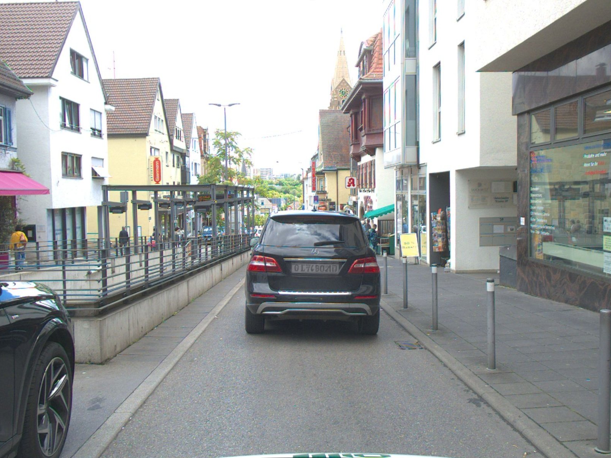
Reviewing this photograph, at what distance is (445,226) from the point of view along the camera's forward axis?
20982 mm

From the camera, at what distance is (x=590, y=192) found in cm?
1217

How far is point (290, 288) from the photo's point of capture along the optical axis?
804 centimetres

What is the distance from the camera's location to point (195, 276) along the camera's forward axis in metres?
12.8

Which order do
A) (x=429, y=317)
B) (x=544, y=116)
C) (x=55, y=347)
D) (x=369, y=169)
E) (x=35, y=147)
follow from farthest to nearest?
(x=369, y=169) > (x=35, y=147) > (x=544, y=116) > (x=429, y=317) > (x=55, y=347)

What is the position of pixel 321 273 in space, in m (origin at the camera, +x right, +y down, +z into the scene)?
(0.21, 0.56, 8.16)

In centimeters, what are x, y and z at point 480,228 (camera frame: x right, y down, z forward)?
(517, -3, 1813)

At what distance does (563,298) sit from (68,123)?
28.8 metres

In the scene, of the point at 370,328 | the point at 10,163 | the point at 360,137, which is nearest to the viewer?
the point at 370,328

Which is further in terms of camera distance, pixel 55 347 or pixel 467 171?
pixel 467 171

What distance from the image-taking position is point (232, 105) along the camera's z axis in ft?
114

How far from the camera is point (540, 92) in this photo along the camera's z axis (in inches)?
452

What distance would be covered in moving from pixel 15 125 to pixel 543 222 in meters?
23.0

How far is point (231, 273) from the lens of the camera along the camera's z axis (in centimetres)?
1902

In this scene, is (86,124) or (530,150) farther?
(86,124)

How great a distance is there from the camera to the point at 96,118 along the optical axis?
122 ft

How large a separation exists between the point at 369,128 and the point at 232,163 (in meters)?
8.22

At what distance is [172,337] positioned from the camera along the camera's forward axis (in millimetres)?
8441

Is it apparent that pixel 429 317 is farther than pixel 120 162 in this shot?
No

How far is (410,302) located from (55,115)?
24.3 meters

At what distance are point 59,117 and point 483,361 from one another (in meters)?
29.0

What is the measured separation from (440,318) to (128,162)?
146 feet

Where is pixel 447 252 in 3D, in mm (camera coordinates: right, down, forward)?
(4923, 771, 21387)
